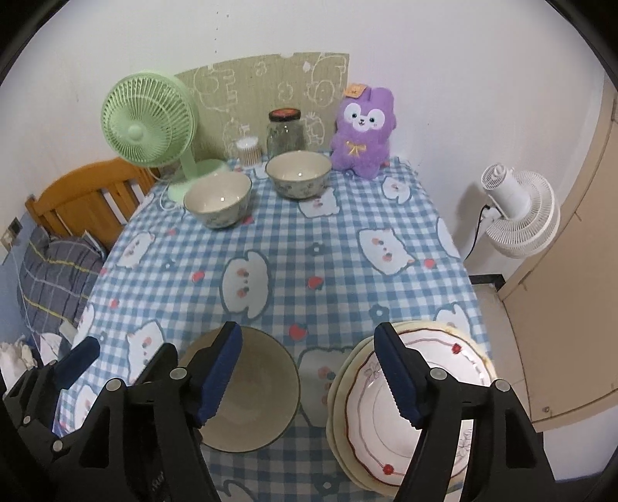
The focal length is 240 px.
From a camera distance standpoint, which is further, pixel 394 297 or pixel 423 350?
pixel 394 297

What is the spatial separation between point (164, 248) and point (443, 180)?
775 mm

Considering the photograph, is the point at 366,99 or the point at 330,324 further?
the point at 366,99

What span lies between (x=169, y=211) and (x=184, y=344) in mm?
322

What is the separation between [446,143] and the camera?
0.528m

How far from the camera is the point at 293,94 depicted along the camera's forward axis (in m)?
0.455

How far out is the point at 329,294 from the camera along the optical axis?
32.7cm

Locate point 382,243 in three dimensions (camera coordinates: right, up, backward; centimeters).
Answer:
(12.5, 3.6, -38.1)

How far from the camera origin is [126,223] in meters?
0.728

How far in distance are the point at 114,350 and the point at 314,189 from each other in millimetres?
444

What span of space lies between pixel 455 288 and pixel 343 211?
0.241m

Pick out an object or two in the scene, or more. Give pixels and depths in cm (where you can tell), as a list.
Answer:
- purple plush (363, 129): 43.4 cm
- large beige bowl (255, 394): 20.0 cm
- white fan (518, 212)
- green fan (149, 120): 28.0 cm
- glass jar (285, 131)

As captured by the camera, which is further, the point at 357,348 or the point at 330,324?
the point at 330,324

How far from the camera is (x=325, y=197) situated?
1.512 feet

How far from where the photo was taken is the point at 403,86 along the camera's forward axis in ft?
1.377

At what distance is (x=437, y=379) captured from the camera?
68 mm

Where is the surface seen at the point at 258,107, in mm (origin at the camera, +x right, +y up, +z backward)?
(-118, 381, -479)

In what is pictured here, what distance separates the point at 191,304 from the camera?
1.050 ft
